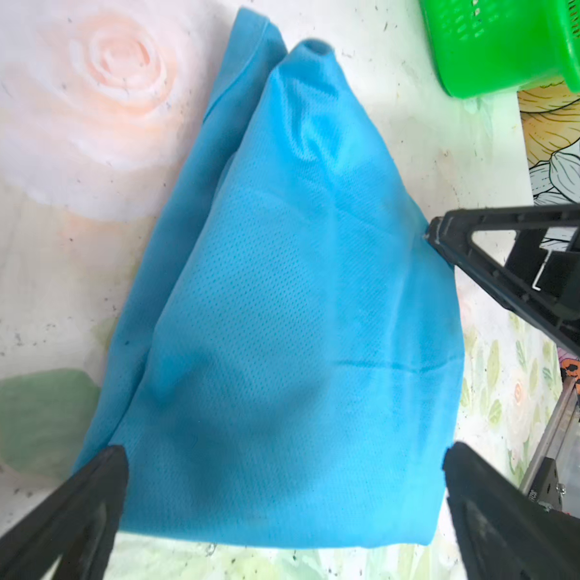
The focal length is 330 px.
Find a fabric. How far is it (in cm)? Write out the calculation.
Location: (287, 301)
Edges: (241, 546), (367, 116)
Size in pixels = sqrt((367 - 241)**2 + (546 - 116)**2) = 448 px
Real size ~ 18.0 cm
Depth = focal length * real size / size in pixels = 330 * 18.0 / 448 = 13.3 cm
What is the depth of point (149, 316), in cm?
12.0
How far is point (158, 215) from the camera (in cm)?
13.3
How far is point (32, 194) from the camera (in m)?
0.108
